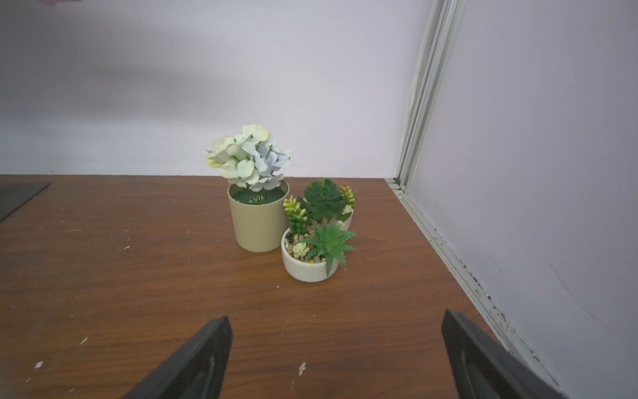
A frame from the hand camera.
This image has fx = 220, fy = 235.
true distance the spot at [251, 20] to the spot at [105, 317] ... 18.3 inches
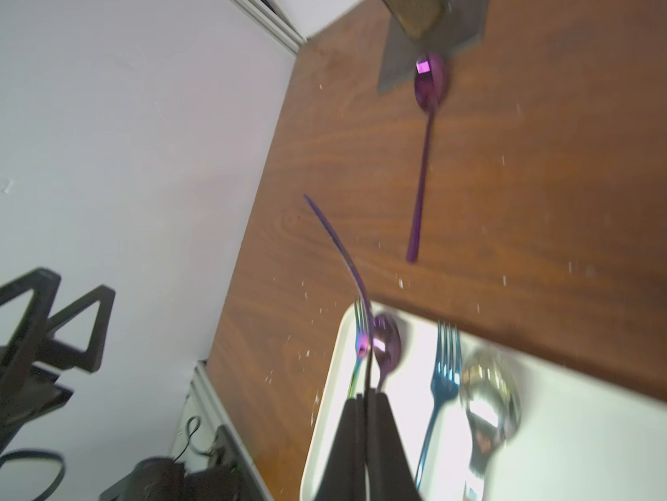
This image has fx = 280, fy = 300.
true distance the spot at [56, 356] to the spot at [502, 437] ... 16.0 inches
